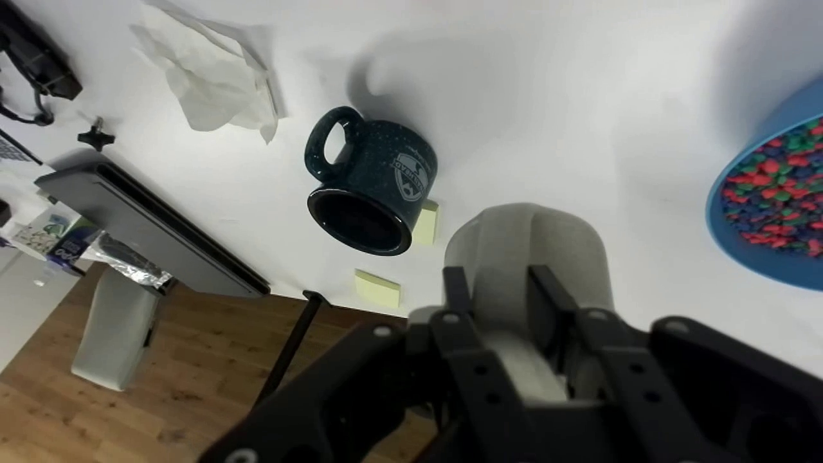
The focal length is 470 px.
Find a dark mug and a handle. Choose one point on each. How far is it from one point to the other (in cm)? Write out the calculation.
Dark mug: pixel (367, 200), depth ~ 40.1 cm
Handle: pixel (341, 114), depth ~ 41.9 cm
Gap across the image ~ 8.1 cm
Depth gap = 41.9 - 40.1 = 1.8 cm
Straight-line distance = sqrt(gap across the image**2 + depth gap**2) = sqrt(8.1**2 + 1.8**2) = 8.3 cm
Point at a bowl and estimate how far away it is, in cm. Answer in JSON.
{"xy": [793, 269], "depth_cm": 33.9}
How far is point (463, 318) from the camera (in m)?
0.128
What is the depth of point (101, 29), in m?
0.478
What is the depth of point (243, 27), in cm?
41.0
